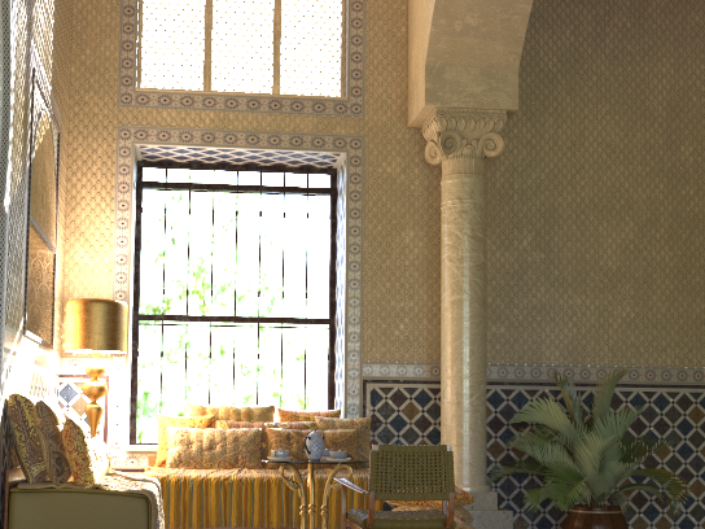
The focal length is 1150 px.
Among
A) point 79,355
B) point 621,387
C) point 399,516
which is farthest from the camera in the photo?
point 621,387

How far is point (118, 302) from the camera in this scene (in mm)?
13730

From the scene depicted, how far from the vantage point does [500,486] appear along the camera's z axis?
15.1 metres

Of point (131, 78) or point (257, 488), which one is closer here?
point (257, 488)

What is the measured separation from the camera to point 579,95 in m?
16.0

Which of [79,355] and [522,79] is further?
[522,79]

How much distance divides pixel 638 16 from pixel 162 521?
9.74 meters

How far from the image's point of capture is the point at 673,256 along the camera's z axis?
627 inches

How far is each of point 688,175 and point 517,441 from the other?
14.5 ft

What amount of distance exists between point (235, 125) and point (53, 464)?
644cm

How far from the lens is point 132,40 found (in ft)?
50.0

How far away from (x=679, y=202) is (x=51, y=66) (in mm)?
8610

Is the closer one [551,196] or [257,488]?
[257,488]

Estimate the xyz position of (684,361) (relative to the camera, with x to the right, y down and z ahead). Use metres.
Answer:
(4.54, 1.32, 15.76)

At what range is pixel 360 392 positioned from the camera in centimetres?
1504

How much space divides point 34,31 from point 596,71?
8044mm

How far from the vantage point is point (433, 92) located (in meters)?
14.6

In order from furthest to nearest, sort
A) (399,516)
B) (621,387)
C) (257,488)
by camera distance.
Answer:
(621,387)
(257,488)
(399,516)

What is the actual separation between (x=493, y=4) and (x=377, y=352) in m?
4.63

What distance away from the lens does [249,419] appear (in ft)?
47.6

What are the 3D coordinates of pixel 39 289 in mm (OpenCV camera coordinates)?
(-3652, 296, 13293)

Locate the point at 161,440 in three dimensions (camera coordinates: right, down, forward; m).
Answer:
(-2.38, 2.18, 14.12)

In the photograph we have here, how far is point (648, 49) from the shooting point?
16.3m
